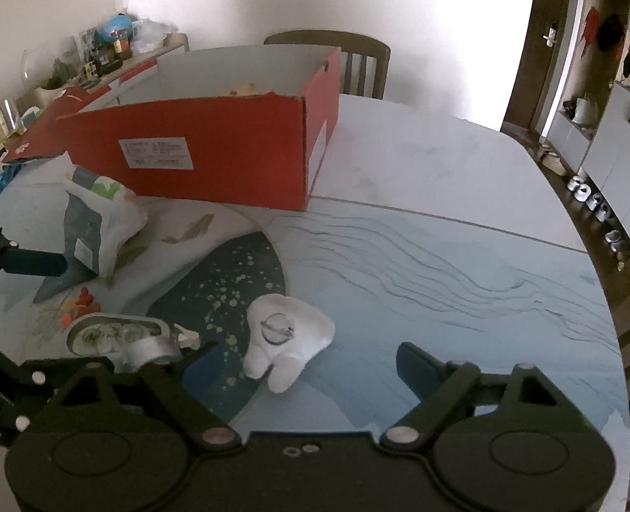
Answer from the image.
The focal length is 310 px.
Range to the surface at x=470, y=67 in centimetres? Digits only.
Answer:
89.3
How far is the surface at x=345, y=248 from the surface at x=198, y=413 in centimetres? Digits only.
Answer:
19.6
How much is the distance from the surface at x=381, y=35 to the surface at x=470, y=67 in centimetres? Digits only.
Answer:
34.4
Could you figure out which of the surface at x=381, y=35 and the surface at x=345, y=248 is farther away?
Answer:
surface at x=381, y=35
